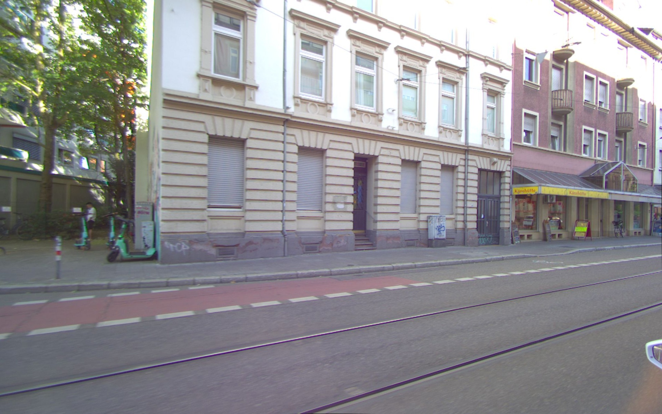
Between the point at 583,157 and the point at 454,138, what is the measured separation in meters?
11.9

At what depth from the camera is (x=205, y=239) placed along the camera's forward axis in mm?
9725

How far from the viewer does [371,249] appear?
1231 cm

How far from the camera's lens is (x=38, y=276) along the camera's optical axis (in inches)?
293

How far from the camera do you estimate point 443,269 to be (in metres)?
9.30

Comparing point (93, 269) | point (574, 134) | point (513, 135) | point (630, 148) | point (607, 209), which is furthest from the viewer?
point (630, 148)

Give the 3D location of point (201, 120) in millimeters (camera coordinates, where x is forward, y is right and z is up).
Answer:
(9725, -3786, 2436)

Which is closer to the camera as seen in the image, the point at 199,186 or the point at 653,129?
the point at 199,186

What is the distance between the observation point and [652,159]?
2676cm

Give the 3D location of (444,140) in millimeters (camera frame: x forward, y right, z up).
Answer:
(14525, 4751, 2843)

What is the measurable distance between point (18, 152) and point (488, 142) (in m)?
27.7

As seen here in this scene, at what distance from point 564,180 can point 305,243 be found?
48.8 feet

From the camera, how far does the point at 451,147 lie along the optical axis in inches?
596

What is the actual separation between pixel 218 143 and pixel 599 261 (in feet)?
41.2

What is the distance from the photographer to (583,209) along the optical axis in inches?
889

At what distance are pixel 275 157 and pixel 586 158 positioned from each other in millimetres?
20785

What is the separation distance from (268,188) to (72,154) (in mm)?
27550

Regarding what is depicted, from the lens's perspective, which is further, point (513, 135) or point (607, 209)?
point (607, 209)

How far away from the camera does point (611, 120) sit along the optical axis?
23.4m

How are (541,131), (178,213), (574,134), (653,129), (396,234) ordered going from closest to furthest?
(178,213) < (396,234) < (541,131) < (574,134) < (653,129)

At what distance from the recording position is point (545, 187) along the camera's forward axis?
16.3 m

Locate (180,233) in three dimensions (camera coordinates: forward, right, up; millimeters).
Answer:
(9461, -4270, -652)

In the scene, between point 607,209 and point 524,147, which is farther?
point 607,209
